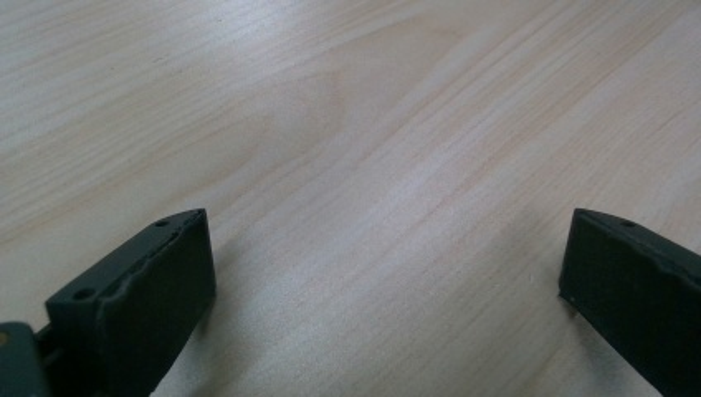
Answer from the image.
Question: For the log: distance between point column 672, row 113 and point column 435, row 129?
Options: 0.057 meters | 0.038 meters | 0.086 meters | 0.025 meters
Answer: 0.086 meters

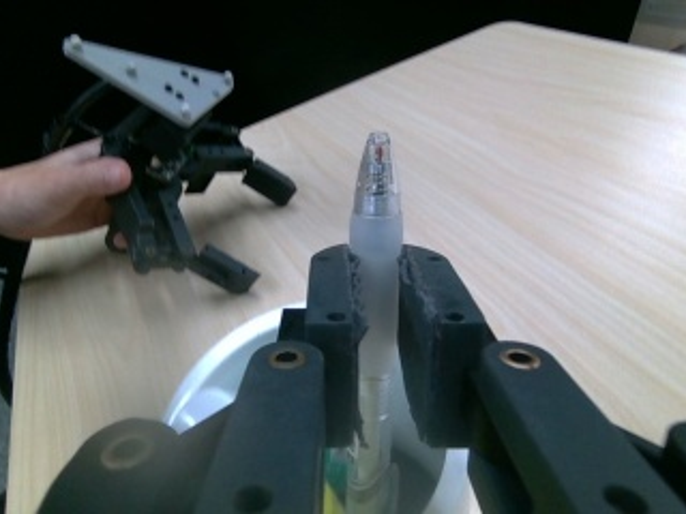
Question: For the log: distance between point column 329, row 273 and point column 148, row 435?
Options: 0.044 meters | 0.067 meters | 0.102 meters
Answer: 0.044 meters

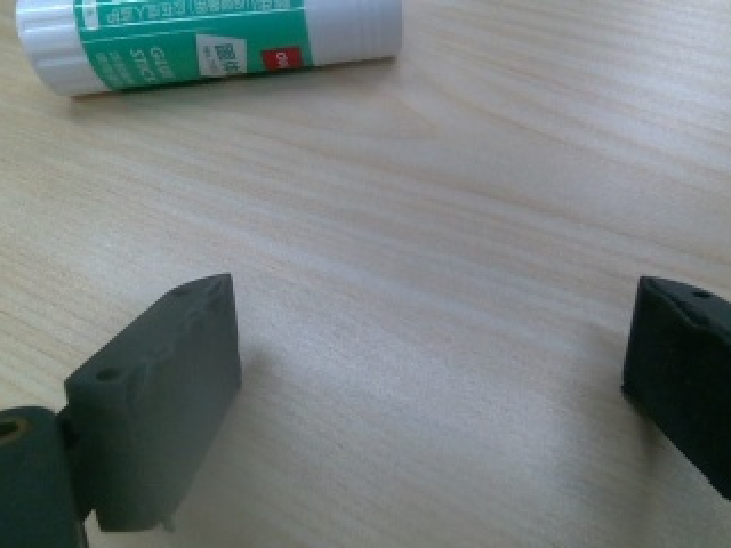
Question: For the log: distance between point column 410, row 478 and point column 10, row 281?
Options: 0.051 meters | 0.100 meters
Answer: 0.100 meters

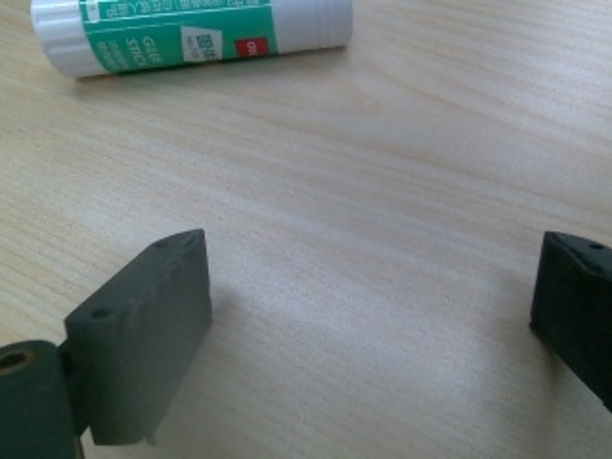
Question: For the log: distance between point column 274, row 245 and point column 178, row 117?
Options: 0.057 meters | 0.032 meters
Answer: 0.057 meters

